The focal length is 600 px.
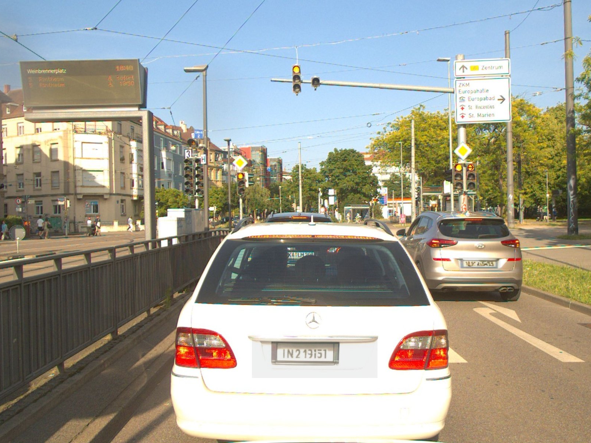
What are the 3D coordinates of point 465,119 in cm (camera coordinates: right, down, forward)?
(543, -312, 1885)

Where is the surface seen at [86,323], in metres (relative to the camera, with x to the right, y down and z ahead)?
(-1.93, 0.90, 5.59)

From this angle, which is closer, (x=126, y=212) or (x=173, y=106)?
(x=173, y=106)

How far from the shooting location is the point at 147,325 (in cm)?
739

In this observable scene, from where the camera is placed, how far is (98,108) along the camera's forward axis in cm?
854

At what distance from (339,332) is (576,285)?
1008 cm

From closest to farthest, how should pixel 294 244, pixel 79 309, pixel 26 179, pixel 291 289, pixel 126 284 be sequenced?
pixel 291 289, pixel 294 244, pixel 79 309, pixel 126 284, pixel 26 179

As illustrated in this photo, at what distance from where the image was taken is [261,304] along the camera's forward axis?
3249 millimetres

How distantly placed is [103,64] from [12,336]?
520cm

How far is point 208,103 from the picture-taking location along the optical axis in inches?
546

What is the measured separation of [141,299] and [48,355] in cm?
268

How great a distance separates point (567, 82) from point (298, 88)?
1746 cm

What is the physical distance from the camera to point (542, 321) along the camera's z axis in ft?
29.2

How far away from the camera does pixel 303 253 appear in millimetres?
3594

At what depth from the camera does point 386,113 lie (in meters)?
29.9

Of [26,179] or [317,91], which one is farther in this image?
[26,179]

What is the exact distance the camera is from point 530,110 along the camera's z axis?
48.7 m

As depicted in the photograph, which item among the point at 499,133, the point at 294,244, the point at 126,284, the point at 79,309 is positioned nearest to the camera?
the point at 294,244

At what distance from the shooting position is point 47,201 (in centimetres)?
7581

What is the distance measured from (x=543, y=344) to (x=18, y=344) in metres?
5.90

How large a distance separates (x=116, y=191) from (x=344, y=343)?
254 feet

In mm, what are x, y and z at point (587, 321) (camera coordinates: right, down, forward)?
(4447, 1458, 8952)

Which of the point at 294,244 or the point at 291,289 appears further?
the point at 294,244
